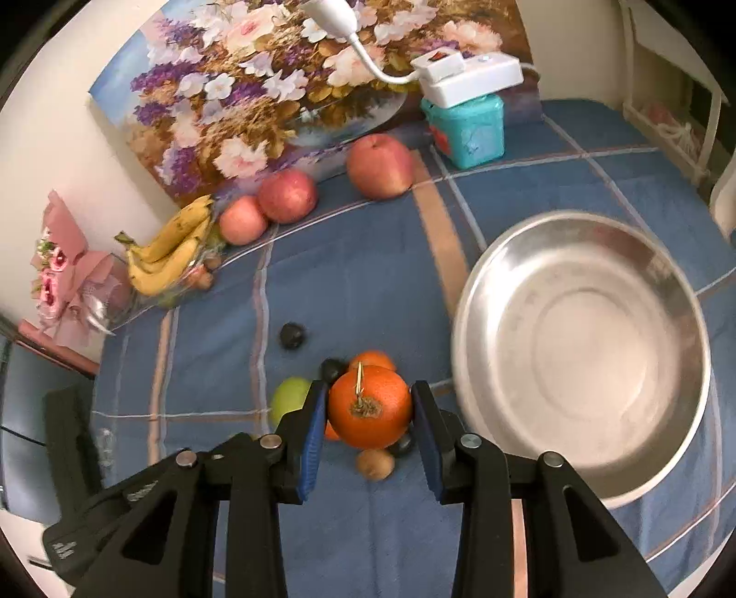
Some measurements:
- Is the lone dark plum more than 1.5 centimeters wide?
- yep
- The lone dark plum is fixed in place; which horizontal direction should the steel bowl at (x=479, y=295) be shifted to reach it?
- left
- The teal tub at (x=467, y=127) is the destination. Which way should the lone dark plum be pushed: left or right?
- right
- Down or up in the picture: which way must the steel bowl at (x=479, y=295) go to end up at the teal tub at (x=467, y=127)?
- up
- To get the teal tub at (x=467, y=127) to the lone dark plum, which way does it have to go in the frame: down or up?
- down
